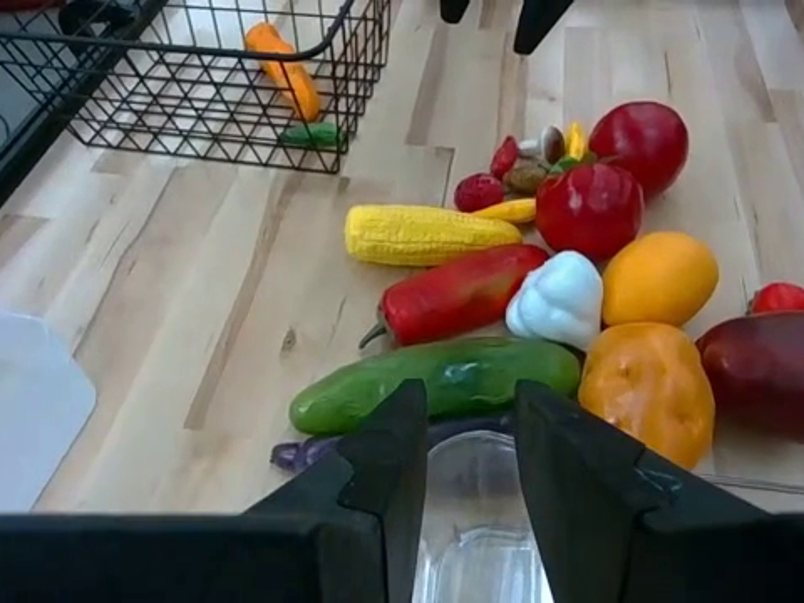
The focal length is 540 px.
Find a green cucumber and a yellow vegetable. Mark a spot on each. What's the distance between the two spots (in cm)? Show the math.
Green cucumber: pixel (471, 369), depth ≈ 29.6 cm
Yellow vegetable: pixel (660, 275), depth ≈ 30.8 cm
Gap in the image plane ≈ 12.1 cm
Depth gap = 30.8 − 29.6 = 1.2 cm
Distance = √(gap in the image plane² + depth gap²) = √(12.1² + 1.2²) = 12.2 cm
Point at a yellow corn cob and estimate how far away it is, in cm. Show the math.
Location: (401, 235)
Edge pixels: (345, 236), (520, 236)
Size in the image = 520 − 345 = 175 px
Actual size ≈ 11.7 cm
Depth = focal length × actual size / size in the image = 540 × 11.7 / 175 = 36.1 cm
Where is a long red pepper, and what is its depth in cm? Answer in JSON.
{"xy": [453, 298], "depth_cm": 33.2}
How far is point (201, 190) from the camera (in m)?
0.44
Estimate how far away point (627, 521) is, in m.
0.06
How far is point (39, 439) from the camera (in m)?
0.32
